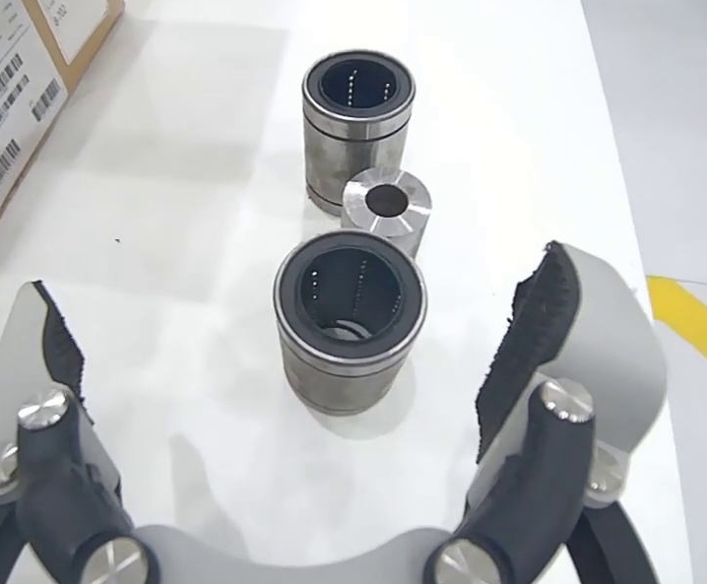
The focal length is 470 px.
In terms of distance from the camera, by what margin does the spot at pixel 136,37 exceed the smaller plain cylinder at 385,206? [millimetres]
It's 118 millimetres farther away.
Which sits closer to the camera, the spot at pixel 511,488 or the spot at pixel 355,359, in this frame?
The spot at pixel 511,488 is closer.
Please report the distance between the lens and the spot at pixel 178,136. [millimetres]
281 millimetres or so.
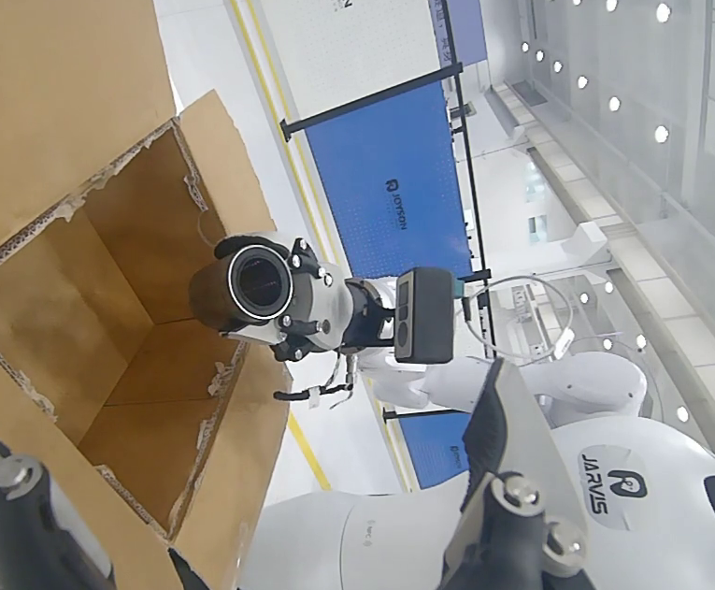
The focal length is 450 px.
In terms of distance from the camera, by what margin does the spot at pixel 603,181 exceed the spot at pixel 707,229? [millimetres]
It's 1315 millimetres farther away.
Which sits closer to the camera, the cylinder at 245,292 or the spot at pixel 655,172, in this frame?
The cylinder at 245,292 is closer.
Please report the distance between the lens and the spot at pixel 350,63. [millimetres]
2864 millimetres or so.
